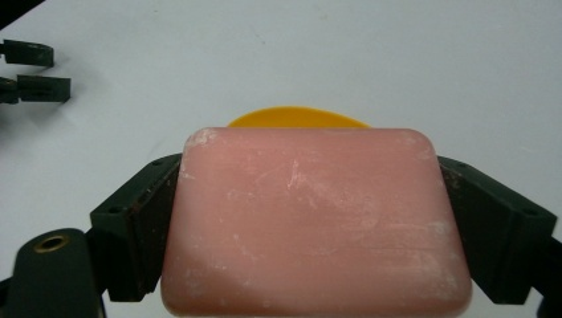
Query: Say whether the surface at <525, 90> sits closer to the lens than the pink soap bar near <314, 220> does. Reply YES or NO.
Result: NO.
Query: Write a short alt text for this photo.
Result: A pink, soap-like block held between the black jaws of a gripper.
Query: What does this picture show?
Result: A black gripper is holding a scuffed pink bar above a pale surface, with a rounded yellow-orange object partly hidden behind it and some dark parts at the upper left.
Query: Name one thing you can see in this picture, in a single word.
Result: Gripper
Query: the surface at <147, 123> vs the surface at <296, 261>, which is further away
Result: The surface at <147, 123>.
